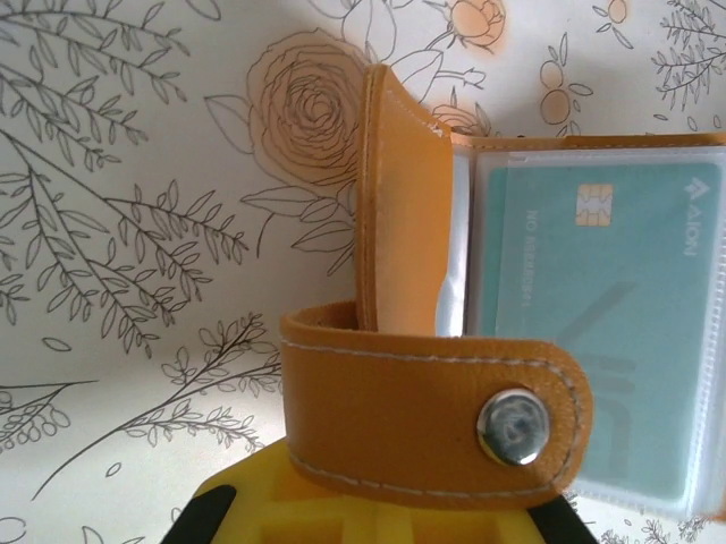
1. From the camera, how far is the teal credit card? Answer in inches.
4.0
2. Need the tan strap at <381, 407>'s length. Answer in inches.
1.6
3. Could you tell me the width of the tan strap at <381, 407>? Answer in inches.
0.9
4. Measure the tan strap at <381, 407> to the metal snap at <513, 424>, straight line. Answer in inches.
0.7
